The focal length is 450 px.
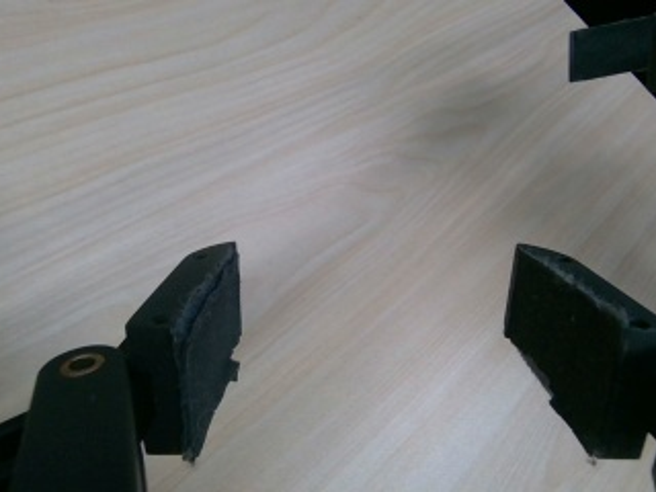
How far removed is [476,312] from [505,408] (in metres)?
0.051

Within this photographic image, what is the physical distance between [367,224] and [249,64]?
11.6 cm

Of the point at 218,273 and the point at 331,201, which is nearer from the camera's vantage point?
the point at 218,273

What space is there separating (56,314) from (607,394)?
0.186 metres

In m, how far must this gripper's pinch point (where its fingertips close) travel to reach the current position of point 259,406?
0.104

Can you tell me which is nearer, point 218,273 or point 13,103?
point 218,273

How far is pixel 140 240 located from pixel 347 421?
12.2cm

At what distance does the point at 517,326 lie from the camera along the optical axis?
0.094 metres

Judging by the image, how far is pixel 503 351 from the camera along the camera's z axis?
23.8 cm

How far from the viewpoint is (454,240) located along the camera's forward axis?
0.842ft

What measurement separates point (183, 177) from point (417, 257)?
0.421 ft

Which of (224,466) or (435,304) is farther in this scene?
(435,304)

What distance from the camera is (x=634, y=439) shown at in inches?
2.72

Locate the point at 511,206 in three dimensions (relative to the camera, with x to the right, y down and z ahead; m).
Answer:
(0.118, -0.026, 0.283)

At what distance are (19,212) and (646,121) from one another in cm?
45.5

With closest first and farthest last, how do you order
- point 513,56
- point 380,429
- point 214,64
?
1. point 380,429
2. point 214,64
3. point 513,56

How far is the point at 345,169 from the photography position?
0.824 feet

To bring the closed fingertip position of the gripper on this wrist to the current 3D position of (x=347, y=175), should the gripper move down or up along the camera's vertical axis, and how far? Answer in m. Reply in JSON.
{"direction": "up", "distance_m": 0.047}

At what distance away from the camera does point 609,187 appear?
323mm

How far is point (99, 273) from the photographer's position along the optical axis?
0.617ft

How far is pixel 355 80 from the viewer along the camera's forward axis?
11.07 inches

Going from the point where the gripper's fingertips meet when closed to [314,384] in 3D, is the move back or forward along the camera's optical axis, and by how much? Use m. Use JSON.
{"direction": "forward", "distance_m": 0.085}

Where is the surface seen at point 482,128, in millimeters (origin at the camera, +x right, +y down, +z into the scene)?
(106, -81, 303)

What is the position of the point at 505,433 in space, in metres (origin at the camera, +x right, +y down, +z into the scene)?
(0.088, 0.093, 0.219)

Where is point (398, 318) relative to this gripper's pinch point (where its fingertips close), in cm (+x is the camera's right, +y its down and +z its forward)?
(2.4, 2.9, 11.2)

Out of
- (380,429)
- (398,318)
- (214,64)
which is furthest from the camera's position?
(214,64)

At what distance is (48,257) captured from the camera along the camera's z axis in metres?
0.184
